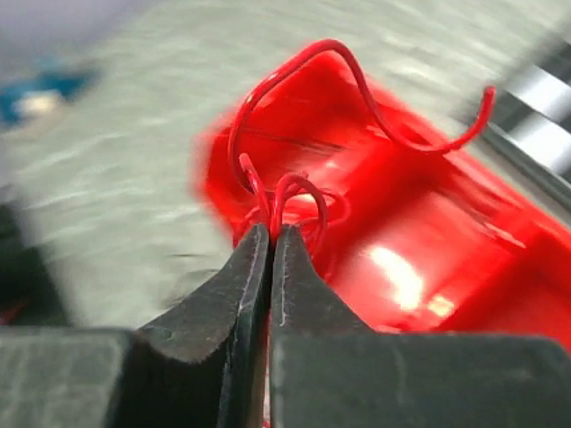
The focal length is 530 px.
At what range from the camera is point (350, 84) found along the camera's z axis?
454 millimetres

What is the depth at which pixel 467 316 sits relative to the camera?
14.51 inches

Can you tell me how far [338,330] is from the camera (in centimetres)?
7.8

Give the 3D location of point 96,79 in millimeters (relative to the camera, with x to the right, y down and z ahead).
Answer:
(-247, -176, 673)

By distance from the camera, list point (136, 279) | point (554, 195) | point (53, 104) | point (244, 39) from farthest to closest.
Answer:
1. point (53, 104)
2. point (244, 39)
3. point (136, 279)
4. point (554, 195)

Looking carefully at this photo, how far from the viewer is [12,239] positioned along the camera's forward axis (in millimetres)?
560

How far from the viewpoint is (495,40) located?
0.505m

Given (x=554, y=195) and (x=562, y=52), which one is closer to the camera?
(x=554, y=195)

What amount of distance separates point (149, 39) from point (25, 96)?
0.566 feet

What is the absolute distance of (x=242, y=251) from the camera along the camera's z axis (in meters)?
0.121

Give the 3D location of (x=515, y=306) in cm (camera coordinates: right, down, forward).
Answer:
(17.5, 7.0, 40.0)

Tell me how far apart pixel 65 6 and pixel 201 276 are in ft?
1.433

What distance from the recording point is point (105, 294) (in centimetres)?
53.1

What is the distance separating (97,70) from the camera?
0.680 meters

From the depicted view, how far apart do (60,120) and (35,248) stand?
0.584ft

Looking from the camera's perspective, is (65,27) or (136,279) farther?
(65,27)

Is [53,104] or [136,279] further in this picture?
[53,104]

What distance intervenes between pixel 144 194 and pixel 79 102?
0.193 meters

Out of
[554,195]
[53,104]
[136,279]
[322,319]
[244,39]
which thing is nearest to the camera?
[322,319]

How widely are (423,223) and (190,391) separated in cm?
42.5

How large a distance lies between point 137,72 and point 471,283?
491mm

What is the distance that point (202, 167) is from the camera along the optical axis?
485 mm

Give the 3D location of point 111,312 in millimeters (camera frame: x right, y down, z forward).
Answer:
(-170, 95, 520)
